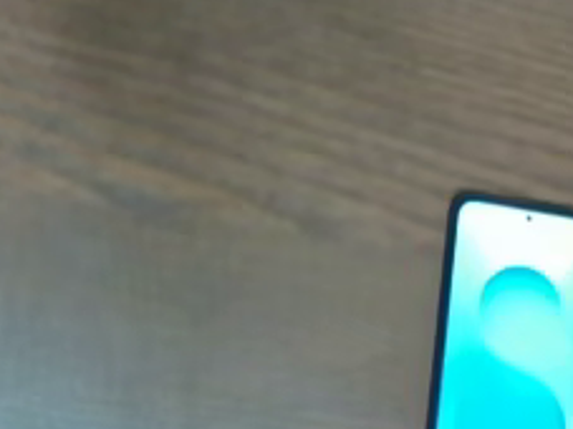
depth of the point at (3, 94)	34.9 cm
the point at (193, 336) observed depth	36.2 cm
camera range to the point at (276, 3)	38.4 cm
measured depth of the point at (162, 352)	35.9 cm
